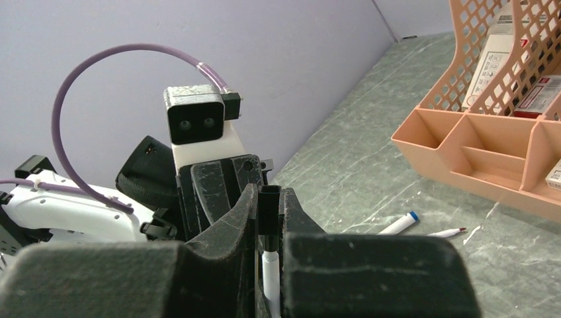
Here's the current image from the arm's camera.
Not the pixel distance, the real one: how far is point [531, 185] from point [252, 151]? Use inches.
23.1 in
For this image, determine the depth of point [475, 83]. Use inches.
16.7 in
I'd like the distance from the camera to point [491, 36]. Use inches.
16.4 in
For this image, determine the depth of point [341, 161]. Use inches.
24.8 in
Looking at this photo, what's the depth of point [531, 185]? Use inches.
12.1 in
